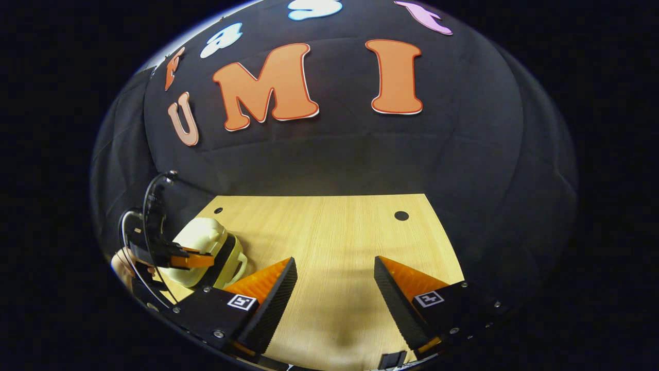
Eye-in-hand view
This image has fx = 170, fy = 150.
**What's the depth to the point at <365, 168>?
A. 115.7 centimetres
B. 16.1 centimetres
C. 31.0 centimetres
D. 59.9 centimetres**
D

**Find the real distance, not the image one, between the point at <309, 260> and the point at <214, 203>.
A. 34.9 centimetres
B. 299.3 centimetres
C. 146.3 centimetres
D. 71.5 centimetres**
D

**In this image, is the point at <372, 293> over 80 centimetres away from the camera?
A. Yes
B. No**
B

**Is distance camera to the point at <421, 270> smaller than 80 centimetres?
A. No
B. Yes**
B

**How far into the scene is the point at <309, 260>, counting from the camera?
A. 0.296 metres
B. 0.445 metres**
B

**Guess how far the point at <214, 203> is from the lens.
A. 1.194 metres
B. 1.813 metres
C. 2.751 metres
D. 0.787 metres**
D

